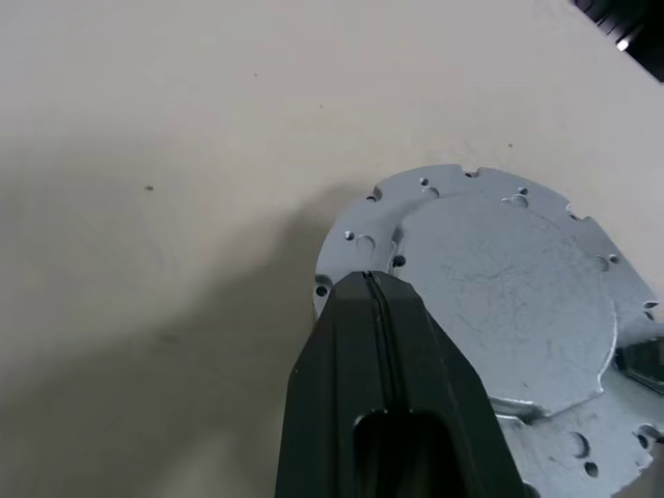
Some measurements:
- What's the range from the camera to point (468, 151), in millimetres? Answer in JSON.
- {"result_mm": 196}
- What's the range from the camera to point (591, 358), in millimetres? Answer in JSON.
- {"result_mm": 96}
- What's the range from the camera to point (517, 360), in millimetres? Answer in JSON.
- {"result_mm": 93}
